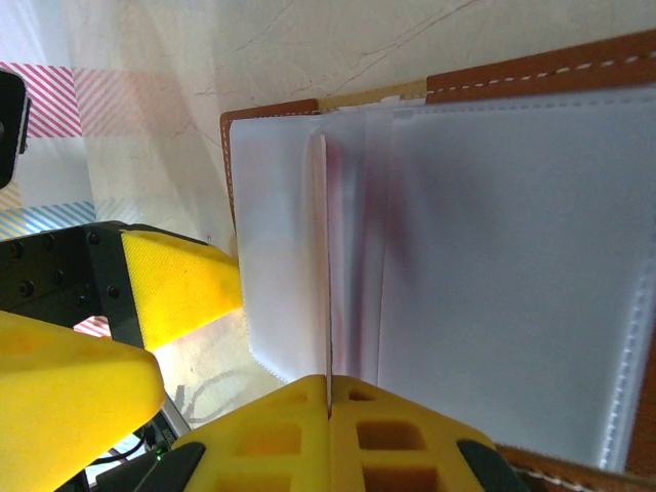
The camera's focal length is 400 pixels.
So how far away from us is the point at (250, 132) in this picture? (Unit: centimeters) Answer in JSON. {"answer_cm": 13.5}
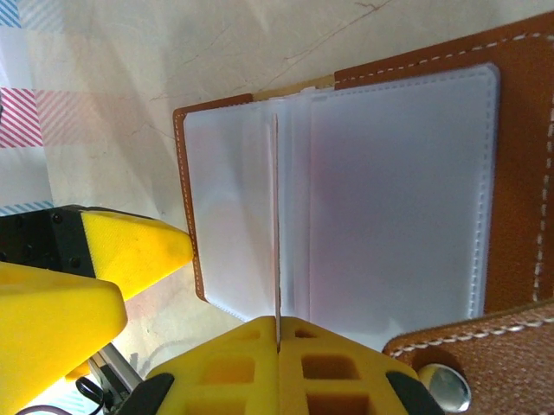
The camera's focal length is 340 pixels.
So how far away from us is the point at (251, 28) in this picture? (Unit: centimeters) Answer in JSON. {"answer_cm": 13.4}
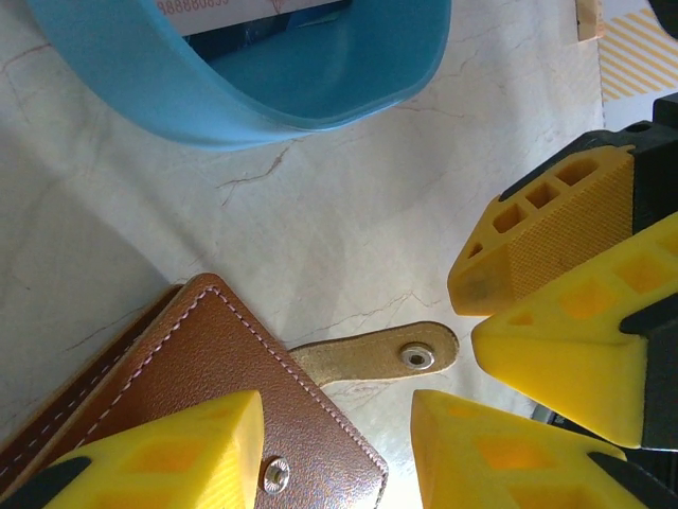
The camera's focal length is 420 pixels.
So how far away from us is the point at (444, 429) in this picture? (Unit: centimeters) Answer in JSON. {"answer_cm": 7.1}
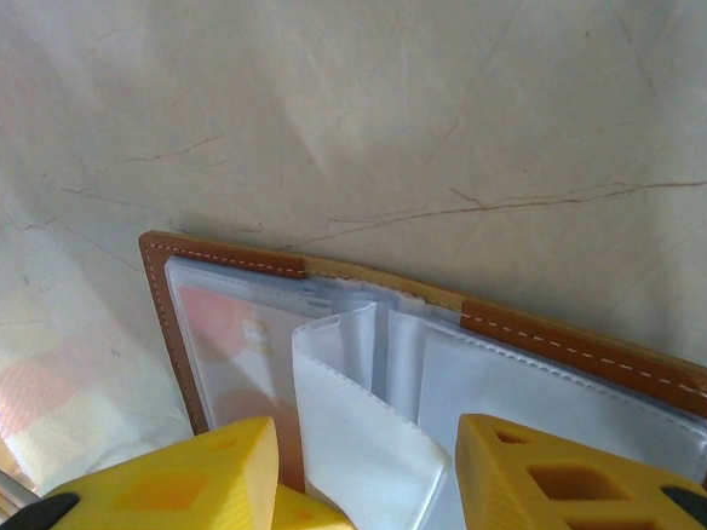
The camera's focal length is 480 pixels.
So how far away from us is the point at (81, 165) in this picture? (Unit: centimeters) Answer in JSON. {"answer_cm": 16.1}
